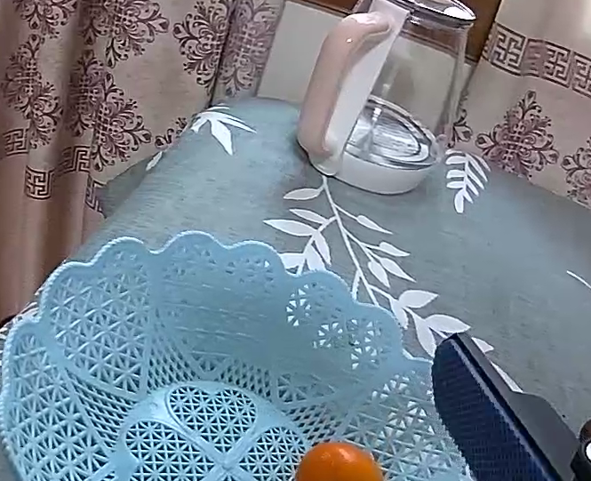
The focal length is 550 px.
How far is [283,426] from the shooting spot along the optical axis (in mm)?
282

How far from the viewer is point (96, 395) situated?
236 millimetres

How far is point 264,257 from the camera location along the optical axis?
30.4 cm

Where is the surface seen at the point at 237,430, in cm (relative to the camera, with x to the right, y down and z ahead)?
(-2.7, 9.7, 26.5)

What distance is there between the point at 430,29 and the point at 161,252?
33.2cm

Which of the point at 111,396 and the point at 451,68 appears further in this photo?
the point at 451,68

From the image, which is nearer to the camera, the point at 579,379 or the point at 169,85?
the point at 579,379

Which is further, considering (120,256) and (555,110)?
(555,110)

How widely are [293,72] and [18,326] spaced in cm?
61.7

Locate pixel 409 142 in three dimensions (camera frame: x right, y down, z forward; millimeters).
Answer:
(117, -97, 543)

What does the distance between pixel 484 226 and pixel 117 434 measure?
41.8cm

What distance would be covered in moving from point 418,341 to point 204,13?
48.1cm

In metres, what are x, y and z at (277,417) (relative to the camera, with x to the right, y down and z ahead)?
(-0.007, 0.095, 0.285)

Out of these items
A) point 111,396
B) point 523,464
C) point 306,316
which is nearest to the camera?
point 523,464

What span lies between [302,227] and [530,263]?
23.8cm

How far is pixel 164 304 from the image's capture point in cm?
27.9

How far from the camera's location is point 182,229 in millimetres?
370

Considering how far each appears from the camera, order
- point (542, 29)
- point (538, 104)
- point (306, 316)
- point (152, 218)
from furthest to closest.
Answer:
point (538, 104), point (542, 29), point (152, 218), point (306, 316)

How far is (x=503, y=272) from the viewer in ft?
1.56

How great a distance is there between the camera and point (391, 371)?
0.29 metres

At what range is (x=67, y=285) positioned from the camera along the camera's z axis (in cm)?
22.6

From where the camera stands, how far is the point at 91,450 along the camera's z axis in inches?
8.48

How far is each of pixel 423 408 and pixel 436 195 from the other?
32.5 centimetres
